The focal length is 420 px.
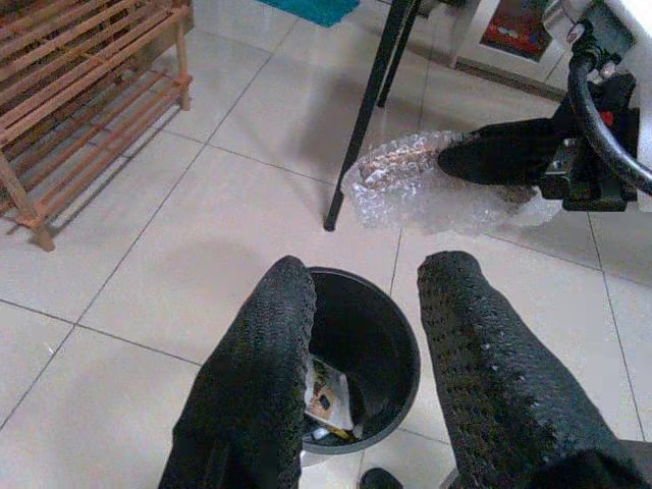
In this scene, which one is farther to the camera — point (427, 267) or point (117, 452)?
point (117, 452)

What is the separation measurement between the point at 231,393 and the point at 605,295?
121.5 cm

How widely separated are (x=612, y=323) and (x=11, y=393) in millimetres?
1222

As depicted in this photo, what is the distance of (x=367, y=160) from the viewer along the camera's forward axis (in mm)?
248

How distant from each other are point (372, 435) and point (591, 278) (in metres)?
0.85

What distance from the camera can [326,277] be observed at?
597 mm

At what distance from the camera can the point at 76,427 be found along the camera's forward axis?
0.62 m

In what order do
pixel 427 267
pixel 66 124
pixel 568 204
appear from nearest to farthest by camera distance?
1. pixel 427 267
2. pixel 568 204
3. pixel 66 124

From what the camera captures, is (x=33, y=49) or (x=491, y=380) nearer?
(x=491, y=380)

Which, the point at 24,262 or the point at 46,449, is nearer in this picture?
the point at 46,449

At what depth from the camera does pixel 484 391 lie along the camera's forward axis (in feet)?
0.20

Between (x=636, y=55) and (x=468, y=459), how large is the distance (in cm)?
16.1

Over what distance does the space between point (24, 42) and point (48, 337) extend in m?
0.51

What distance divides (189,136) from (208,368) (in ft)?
3.44

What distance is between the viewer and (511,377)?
0.06m

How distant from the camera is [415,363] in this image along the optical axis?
0.56 m

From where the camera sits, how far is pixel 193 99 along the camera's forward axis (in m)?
1.10

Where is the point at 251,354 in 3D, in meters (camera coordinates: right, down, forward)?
(-0.013, 0.017, 0.066)

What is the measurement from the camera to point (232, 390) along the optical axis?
0.06m

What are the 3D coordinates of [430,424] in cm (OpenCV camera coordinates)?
(18.1, 32.4, 74.7)

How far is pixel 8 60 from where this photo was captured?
712 mm

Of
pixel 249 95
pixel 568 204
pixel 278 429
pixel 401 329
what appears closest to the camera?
pixel 278 429

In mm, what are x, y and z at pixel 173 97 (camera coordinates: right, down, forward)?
(-370, -349, 976)
